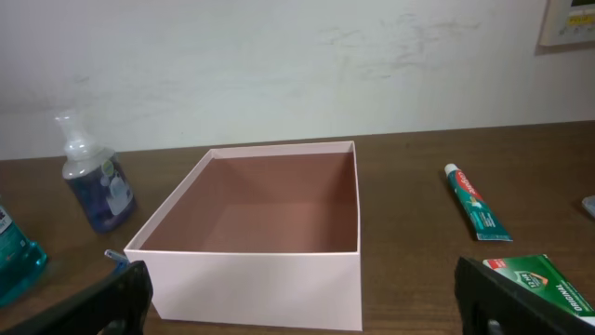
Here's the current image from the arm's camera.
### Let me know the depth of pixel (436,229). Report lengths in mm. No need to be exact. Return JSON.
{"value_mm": 353}

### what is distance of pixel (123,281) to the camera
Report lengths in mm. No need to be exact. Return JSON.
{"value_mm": 81}

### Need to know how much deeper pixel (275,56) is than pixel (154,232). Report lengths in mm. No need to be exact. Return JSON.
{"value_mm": 284}

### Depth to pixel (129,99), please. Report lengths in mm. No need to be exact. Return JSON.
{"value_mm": 646}

